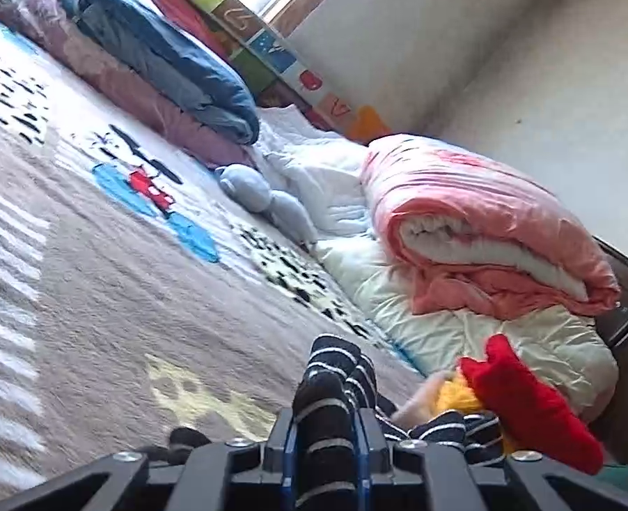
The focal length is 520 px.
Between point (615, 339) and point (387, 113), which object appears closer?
point (615, 339)

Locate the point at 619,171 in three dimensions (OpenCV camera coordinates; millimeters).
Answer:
(964, -285, 1433)

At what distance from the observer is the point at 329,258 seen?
43.98 inches

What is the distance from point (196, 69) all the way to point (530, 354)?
3.117 feet

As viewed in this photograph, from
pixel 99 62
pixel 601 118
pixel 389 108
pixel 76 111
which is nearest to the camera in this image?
pixel 76 111

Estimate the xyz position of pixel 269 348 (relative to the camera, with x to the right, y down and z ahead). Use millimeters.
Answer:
(-41, 86, 476)

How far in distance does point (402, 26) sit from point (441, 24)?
19.2cm

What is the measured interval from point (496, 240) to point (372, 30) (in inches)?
43.94

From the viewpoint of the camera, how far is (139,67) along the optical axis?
3.455 ft

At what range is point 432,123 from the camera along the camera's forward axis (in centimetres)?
207.5

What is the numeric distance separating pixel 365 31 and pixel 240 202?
1060 millimetres

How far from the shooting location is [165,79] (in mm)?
1097

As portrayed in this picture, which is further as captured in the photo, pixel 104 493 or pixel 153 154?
pixel 153 154

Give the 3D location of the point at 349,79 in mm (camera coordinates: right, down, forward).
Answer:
(126, -651, 1837)

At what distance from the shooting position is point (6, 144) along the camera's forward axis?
1.336 ft

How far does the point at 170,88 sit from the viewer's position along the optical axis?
111.5 cm

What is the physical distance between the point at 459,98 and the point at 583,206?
793mm

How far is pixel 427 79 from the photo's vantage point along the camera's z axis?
1.978m

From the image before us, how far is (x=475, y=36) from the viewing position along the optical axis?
77.30 inches

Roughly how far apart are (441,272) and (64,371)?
0.854 meters

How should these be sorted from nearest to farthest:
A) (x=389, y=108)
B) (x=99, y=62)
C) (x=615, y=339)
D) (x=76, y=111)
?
(x=76, y=111) < (x=99, y=62) < (x=615, y=339) < (x=389, y=108)

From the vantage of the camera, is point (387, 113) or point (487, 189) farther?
point (387, 113)

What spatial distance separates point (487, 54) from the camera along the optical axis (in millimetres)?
2039
